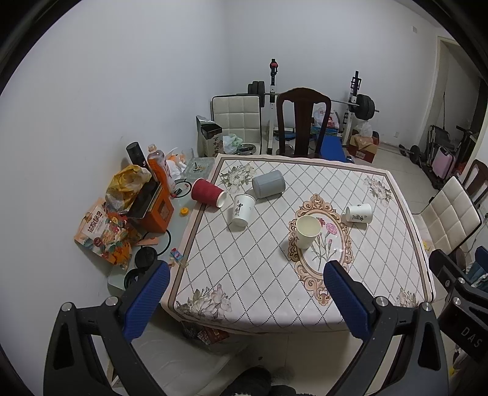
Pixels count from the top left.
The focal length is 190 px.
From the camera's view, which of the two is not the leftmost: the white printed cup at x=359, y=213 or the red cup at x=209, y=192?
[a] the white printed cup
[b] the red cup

[a]

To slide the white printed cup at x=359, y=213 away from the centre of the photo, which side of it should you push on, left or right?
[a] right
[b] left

[b]

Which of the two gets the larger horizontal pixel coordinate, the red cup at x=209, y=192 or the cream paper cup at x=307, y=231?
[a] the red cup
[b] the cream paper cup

[b]

